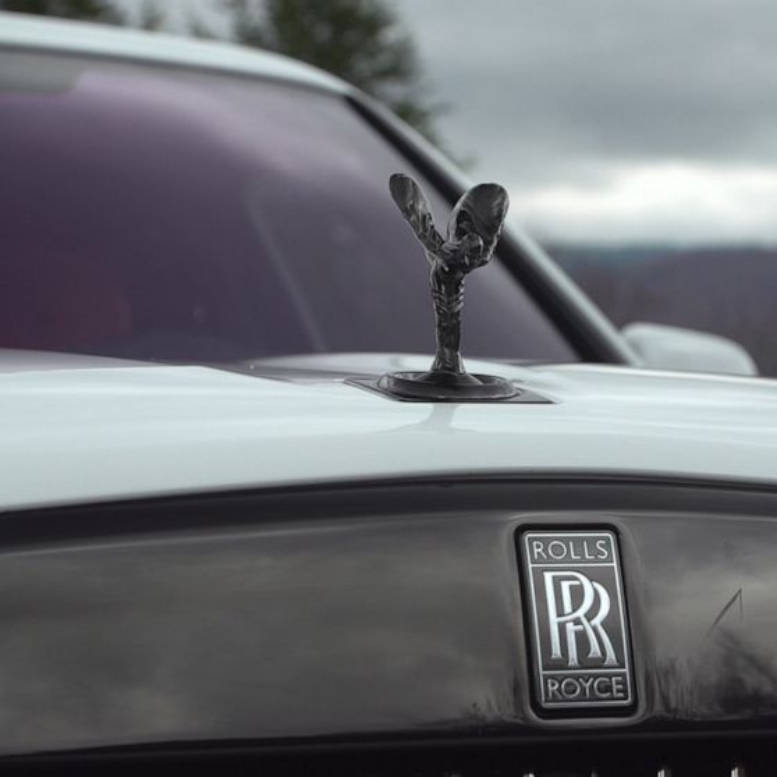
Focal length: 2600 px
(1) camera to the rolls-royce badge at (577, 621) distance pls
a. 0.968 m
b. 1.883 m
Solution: a
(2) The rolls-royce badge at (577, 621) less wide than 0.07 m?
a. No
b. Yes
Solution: b
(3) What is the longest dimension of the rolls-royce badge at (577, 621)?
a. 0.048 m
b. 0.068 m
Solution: b
